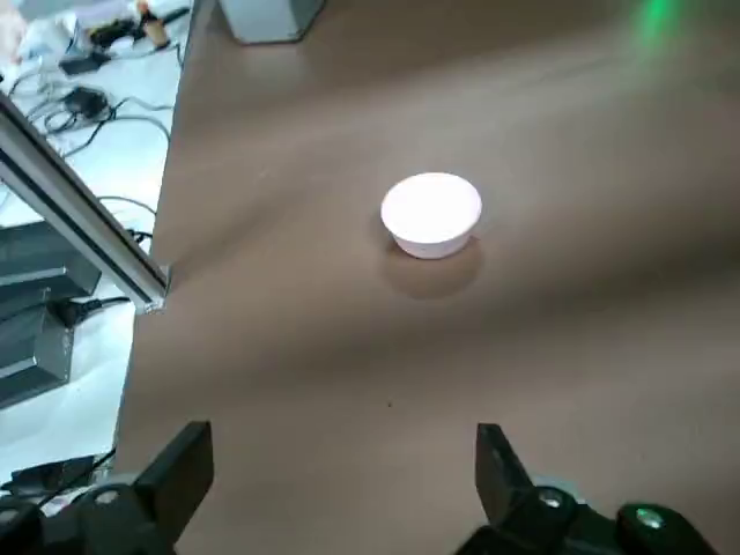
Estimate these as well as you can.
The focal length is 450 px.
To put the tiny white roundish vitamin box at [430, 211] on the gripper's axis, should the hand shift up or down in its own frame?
Up.
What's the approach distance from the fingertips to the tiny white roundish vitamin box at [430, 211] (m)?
0.408 m.
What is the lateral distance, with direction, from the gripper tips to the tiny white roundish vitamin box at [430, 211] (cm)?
7.3 cm to the right.
